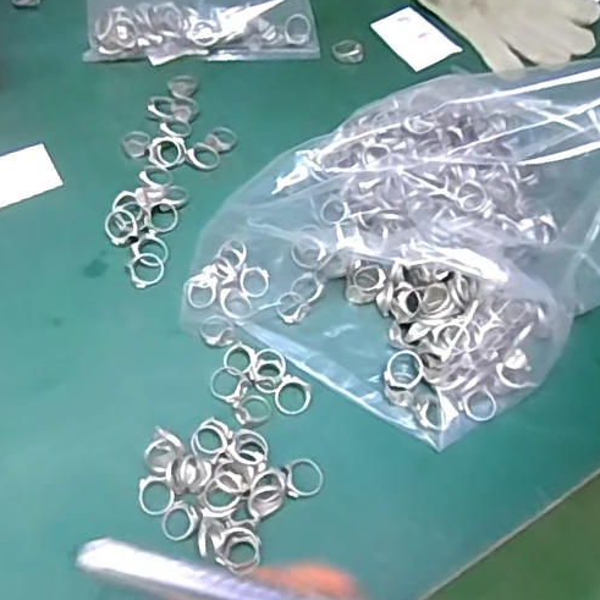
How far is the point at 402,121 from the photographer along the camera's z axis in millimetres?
568

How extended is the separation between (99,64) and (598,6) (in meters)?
0.489

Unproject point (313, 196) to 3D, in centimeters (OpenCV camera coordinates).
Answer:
(0.9, -8.0, 55.3)

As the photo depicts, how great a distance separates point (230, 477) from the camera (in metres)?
0.431

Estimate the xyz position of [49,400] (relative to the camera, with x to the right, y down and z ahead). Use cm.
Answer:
(-17.3, 6.9, 46.3)

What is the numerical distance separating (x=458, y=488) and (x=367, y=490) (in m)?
0.060

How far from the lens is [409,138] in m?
0.557

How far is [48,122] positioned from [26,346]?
22.4cm

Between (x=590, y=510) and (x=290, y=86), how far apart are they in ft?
2.955

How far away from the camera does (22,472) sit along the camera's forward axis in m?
0.437

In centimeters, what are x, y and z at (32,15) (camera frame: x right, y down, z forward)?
(-26.2, -27.5, 67.2)

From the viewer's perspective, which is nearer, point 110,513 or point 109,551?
point 109,551

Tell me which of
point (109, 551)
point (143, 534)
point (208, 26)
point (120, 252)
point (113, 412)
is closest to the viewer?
point (109, 551)

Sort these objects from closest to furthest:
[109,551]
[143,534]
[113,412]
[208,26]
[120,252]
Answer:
[109,551]
[143,534]
[113,412]
[120,252]
[208,26]

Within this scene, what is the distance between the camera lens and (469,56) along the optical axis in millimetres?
681

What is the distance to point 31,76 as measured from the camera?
62.9 centimetres

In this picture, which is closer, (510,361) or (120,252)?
(510,361)

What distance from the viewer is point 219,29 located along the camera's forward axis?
648 millimetres

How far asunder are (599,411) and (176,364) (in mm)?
294

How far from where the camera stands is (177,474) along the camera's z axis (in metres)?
0.432

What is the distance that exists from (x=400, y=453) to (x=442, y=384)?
5.8 cm

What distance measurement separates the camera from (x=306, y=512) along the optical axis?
43.2cm

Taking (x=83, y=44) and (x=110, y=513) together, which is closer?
(x=110, y=513)
